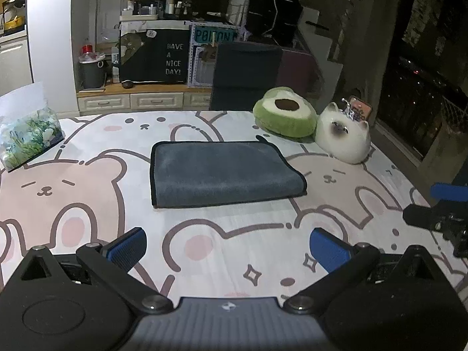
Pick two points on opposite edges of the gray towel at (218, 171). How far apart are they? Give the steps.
True size ≈ 30.0 cm
Edges: (149, 176), (293, 167)
Apparent size = √((293 - 149)² + (176 - 167)²) = 144 px
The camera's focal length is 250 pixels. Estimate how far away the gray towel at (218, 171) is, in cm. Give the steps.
Distance from the camera = focal length × true size / apparent size = 250 × 30.0 / 144 = 52.1 cm
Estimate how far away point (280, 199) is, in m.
0.478
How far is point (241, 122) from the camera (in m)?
0.689
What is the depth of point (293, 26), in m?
1.853
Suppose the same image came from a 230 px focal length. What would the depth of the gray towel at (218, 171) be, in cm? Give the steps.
Distance from the camera = focal length × true size / apparent size = 230 × 30.0 / 144 = 47.9 cm
